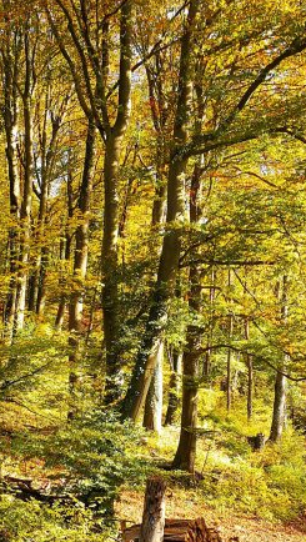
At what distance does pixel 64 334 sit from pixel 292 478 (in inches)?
414

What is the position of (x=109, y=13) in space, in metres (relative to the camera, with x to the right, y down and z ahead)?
(-0.93, -5.44, 11.94)

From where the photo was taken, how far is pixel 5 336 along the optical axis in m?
8.38

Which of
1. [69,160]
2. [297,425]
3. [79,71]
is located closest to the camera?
[79,71]

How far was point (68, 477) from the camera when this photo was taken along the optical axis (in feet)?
27.9

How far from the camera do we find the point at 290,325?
461 inches

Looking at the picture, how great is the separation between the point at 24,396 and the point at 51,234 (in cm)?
765

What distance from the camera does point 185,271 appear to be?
539 inches

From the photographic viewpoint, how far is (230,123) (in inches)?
417

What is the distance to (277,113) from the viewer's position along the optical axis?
10.2 meters

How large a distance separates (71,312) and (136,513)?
493 cm

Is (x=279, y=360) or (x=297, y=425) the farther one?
(x=297, y=425)

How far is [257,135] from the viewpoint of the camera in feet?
33.1

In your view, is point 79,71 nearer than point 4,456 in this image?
No

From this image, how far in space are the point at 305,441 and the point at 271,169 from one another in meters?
15.8

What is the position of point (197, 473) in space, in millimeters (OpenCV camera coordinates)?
(1168, 5268, 13650)

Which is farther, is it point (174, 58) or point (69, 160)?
point (69, 160)

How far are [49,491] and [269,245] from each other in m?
6.16

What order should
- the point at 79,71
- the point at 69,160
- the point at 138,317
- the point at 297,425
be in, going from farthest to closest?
1. the point at 297,425
2. the point at 69,160
3. the point at 79,71
4. the point at 138,317

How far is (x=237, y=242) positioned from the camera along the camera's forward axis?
35.1 ft

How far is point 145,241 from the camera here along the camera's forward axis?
11.8 meters

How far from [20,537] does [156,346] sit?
4.76 m

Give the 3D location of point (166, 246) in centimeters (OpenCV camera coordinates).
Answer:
(29, -49, 1129)
